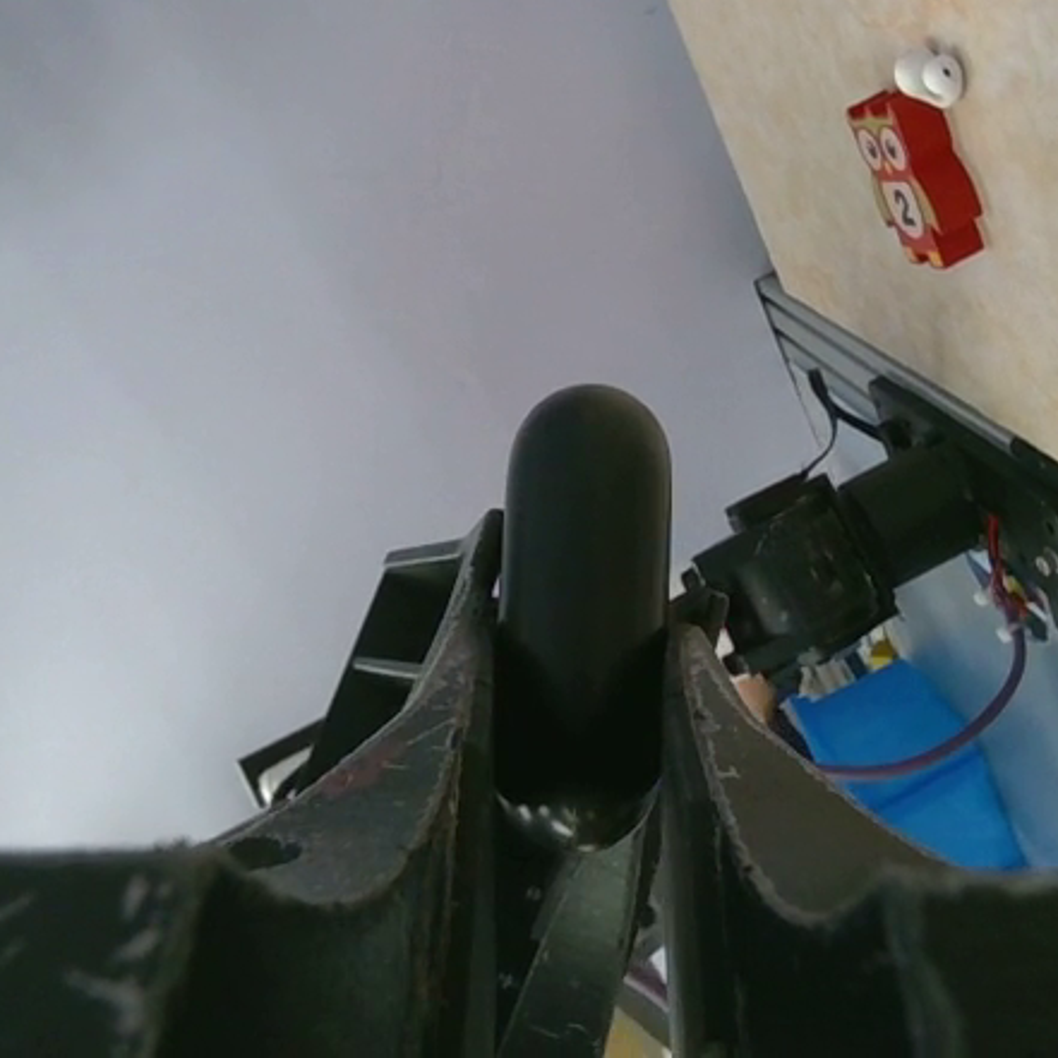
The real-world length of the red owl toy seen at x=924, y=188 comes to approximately 7.3 centimeters.
